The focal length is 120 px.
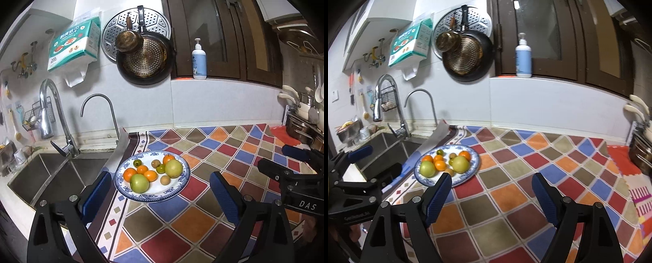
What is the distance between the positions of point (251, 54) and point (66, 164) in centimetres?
109.6

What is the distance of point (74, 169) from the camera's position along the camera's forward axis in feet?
1.386

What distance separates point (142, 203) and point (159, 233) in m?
0.090

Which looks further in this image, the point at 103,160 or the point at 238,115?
the point at 238,115

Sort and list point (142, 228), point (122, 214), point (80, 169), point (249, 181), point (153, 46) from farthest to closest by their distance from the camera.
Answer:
point (80, 169) → point (153, 46) → point (249, 181) → point (122, 214) → point (142, 228)

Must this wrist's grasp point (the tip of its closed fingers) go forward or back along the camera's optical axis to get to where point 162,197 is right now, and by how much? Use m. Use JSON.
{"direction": "forward", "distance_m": 0.133}

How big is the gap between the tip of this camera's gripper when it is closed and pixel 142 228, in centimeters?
17.1

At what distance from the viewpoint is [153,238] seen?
181 millimetres

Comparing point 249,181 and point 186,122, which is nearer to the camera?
point 249,181

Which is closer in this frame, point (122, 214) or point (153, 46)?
point (122, 214)

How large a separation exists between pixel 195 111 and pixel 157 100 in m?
0.169

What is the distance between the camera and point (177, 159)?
39.2cm

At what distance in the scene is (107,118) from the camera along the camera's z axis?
53.4 centimetres

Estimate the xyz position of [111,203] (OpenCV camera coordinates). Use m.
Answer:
(-0.122, 0.164, 0.263)

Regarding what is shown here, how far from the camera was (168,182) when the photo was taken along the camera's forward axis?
0.306 metres

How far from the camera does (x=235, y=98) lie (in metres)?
0.475

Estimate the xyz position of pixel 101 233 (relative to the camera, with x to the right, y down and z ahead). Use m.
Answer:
(-0.124, 0.204, 0.184)

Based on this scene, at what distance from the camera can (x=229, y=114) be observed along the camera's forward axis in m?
0.513

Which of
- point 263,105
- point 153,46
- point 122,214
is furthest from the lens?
point 263,105

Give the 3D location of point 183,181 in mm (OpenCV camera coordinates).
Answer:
(60, 114, 301)

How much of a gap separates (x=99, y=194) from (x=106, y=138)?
52.8cm

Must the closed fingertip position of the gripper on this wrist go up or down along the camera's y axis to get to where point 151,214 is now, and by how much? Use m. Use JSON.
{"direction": "down", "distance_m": 0.133}

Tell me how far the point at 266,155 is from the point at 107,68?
729 millimetres

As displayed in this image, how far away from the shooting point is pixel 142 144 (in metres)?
0.523

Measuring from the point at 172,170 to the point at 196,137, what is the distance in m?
0.256

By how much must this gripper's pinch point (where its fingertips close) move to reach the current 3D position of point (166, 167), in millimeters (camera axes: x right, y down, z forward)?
(17, 44, 192)

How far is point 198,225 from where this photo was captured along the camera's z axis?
19.6 cm
